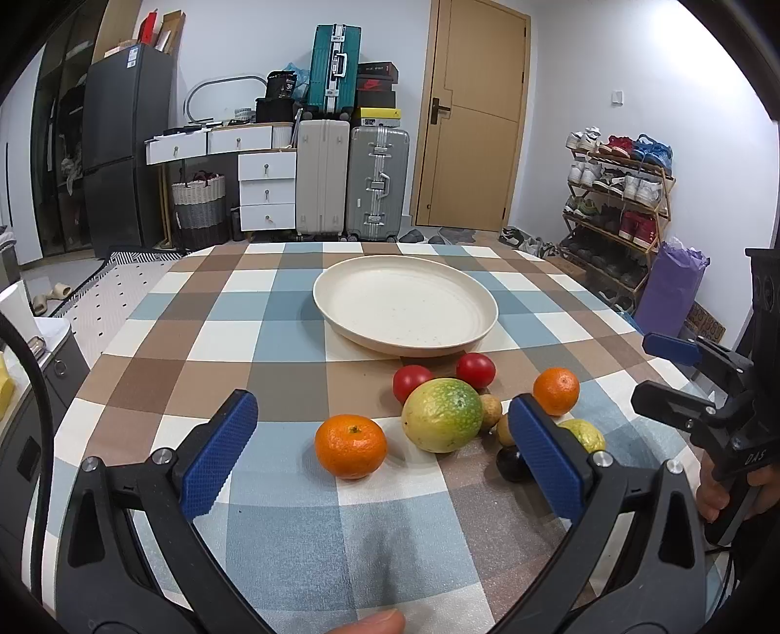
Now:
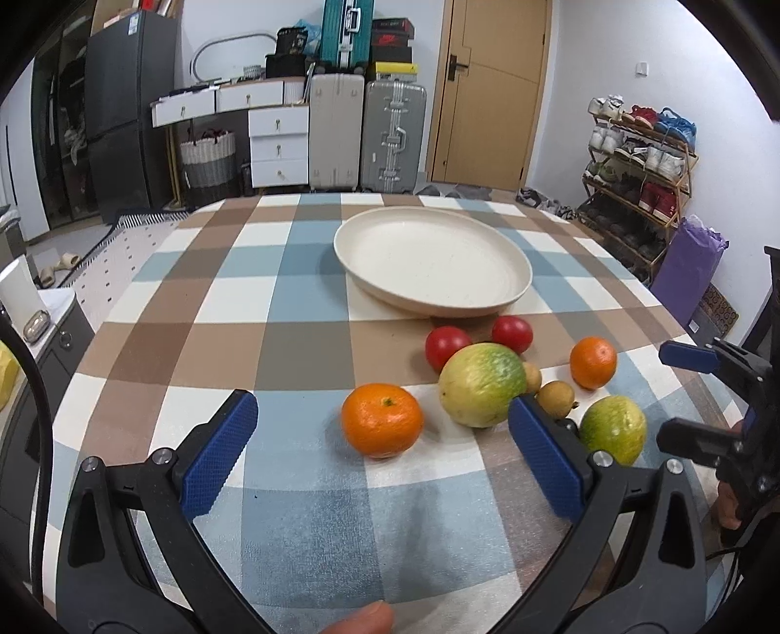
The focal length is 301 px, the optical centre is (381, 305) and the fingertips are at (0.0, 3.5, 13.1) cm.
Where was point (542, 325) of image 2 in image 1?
[507, 360]
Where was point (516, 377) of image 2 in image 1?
[470, 407]
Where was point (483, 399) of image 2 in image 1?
[438, 427]
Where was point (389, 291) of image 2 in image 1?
[362, 335]
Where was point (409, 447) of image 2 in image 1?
[374, 469]
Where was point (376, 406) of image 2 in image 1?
[343, 433]
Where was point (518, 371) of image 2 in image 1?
[472, 401]
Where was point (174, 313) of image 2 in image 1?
[168, 350]
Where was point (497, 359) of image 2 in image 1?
[451, 391]
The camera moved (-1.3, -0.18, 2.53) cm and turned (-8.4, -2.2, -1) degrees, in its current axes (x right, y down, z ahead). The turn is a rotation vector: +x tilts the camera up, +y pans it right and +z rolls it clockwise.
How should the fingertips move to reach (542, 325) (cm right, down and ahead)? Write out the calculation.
In image 1: (507, 360)
Lens distortion: too large to triangulate
Depth ≈ 24.8 cm
Right of the camera ≈ 14.8 cm
Down from the camera ≈ 1.8 cm
From the fingertips = (right, down, depth) − fingertips = (14.8, 1.8, 24.8) − (0.0, 3.5, 13.1) = (14.8, -1.7, 11.7) cm
Between the fingers? no
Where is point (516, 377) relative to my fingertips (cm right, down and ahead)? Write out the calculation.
In image 1: (470, 407)
Lens distortion: too large to triangulate
Depth ≈ 14.2 cm
Right of the camera ≈ 7.0 cm
Down from the camera ≈ 3.8 cm
From the fingertips = (right, down, depth) − fingertips = (7.0, 3.8, 14.2) − (0.0, 3.5, 13.1) = (7.0, 0.3, 1.1) cm
Between the fingers? no
